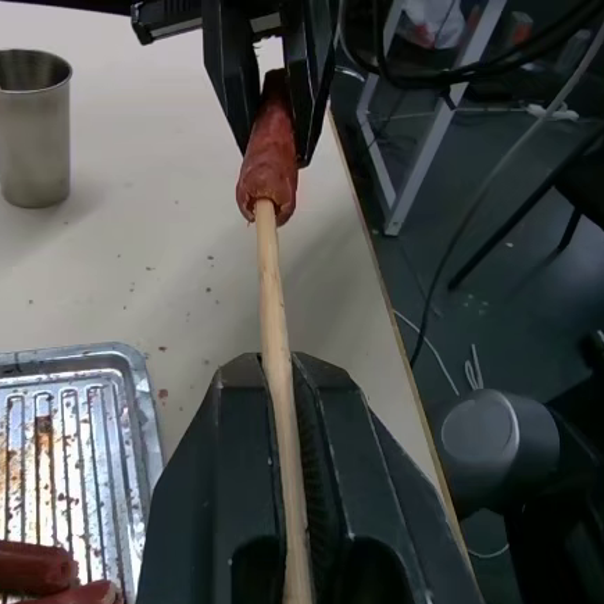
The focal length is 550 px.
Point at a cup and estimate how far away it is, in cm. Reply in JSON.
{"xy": [27, 117], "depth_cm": 31.4}
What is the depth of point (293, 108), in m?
0.165
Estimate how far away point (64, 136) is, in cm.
34.2
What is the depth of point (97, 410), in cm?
25.4
